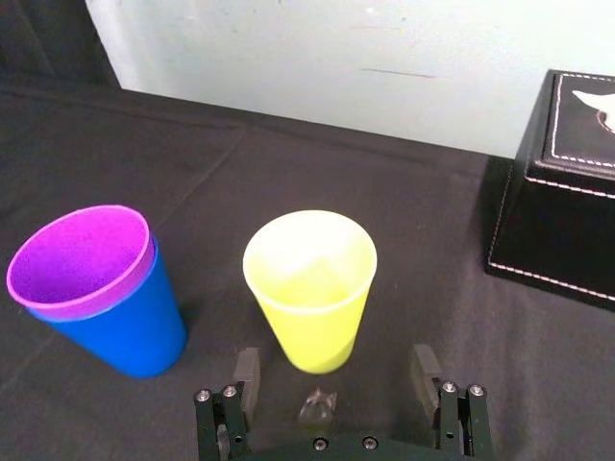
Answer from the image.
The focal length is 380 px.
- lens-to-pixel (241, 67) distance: 739 mm
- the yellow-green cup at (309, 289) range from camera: 229 mm
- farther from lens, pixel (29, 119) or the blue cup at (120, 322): pixel (29, 119)
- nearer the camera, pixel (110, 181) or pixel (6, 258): pixel (6, 258)
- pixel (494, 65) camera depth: 542 mm
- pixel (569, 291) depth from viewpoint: 246 mm
